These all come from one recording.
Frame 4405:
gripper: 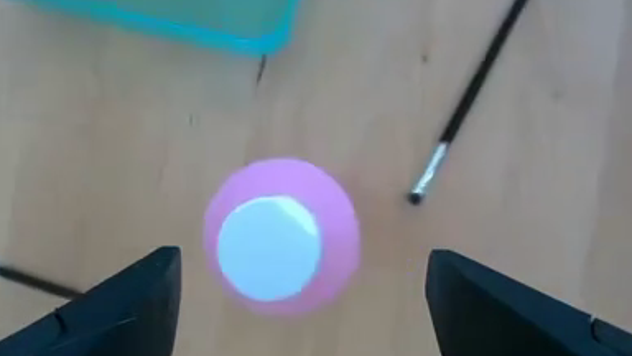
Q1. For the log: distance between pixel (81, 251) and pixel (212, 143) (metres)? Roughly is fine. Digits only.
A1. 0.10

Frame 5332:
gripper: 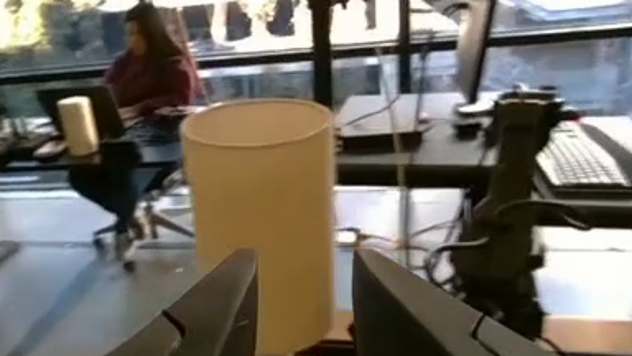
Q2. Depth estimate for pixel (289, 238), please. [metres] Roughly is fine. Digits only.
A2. 0.53

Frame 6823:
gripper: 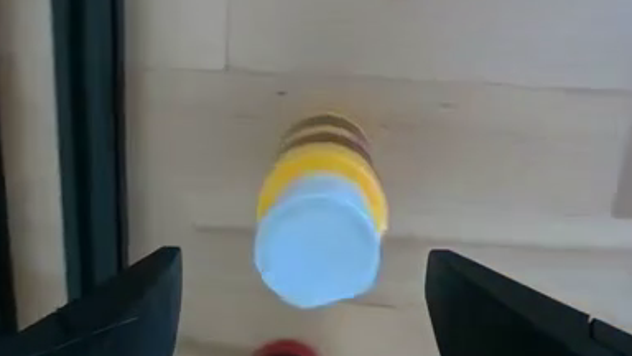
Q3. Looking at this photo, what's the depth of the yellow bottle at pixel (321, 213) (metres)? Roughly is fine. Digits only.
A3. 0.11

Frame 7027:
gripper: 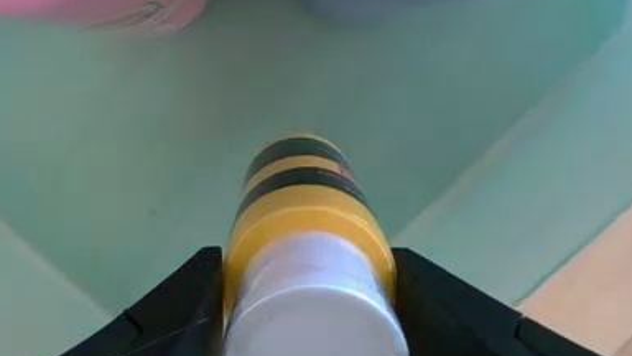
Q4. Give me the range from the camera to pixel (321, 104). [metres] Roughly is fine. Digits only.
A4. 0.20

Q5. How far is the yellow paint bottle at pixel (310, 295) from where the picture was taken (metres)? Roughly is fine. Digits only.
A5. 0.08

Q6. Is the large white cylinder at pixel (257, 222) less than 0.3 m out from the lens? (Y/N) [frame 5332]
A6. N

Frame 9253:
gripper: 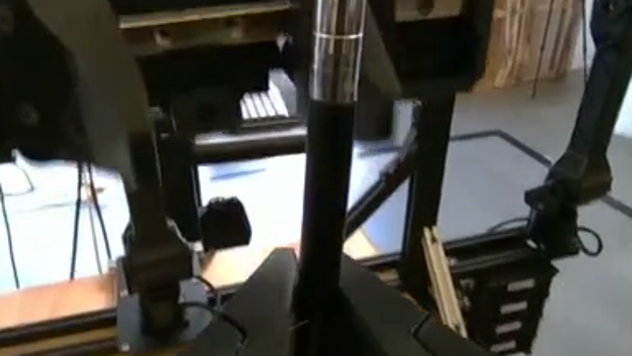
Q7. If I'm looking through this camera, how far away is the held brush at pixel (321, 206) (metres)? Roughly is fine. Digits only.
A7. 0.08

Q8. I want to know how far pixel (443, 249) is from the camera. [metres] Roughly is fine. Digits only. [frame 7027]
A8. 0.23

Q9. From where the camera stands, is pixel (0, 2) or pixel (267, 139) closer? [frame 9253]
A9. pixel (0, 2)

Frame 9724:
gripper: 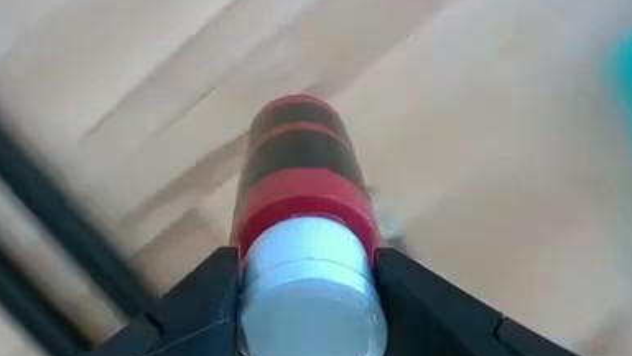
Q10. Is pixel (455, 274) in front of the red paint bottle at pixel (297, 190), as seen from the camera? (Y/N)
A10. N

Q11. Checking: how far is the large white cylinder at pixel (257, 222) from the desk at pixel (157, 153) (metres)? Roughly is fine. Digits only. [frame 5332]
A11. 1.58

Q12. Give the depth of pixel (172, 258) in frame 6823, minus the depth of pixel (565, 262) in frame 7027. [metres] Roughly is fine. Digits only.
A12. -0.14

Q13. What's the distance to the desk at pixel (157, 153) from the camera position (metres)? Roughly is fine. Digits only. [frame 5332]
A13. 1.98

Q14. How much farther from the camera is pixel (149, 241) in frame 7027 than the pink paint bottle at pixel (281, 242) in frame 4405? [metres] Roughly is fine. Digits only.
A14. 0.07

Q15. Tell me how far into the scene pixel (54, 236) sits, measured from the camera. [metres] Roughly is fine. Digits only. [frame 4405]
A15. 0.31

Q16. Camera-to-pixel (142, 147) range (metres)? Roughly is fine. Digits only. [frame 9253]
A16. 0.08

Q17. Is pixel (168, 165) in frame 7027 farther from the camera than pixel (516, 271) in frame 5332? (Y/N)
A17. N

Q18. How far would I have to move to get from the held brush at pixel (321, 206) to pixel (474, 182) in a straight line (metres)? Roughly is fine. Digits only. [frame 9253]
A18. 2.84

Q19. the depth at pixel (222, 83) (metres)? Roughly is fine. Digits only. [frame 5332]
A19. 3.47

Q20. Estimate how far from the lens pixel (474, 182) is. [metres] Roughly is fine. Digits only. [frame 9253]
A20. 2.81

